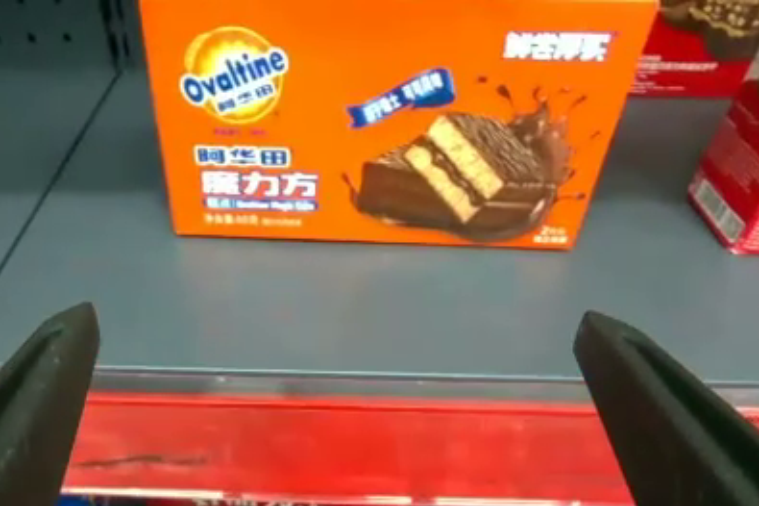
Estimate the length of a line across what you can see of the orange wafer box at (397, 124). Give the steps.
Real span ≈ 18.4 cm
Opposite edges: (158, 124), (615, 124)
Apparent span = 615 - 158 = 457 px
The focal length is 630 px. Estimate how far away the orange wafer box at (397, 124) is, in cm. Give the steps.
Distance = focal length * real span / apparent span = 630 * 18.4 / 457 = 25.4 cm
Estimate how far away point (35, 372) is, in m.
0.10
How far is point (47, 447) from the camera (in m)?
0.10
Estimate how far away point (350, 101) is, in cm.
24.9
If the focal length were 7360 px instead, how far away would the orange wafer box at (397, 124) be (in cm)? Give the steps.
Distance = focal length * real span / apparent span = 7360 * 18.4 / 457 = 296.3 cm
